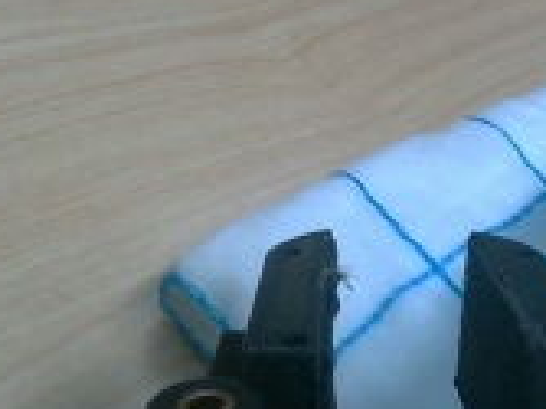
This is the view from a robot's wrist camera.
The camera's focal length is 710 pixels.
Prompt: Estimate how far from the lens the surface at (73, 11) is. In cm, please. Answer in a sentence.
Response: From where the picture was taken, the surface at (73, 11) is about 21.2 cm away.

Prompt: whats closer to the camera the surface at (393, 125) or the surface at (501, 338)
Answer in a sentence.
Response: Out of the surface at (393, 125) and the surface at (501, 338), closest to the camera is the surface at (501, 338).

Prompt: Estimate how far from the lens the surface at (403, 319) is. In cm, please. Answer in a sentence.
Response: Relative to the camera, the surface at (403, 319) sits at a depth of 13.7 cm.

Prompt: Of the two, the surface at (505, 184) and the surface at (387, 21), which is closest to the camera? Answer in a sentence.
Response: For the surface at (505, 184) versus the surface at (387, 21), closer to the camera is the surface at (505, 184).

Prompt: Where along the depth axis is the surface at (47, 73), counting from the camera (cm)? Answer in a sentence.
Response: The camera is separated from the surface at (47, 73) by 19.5 cm.

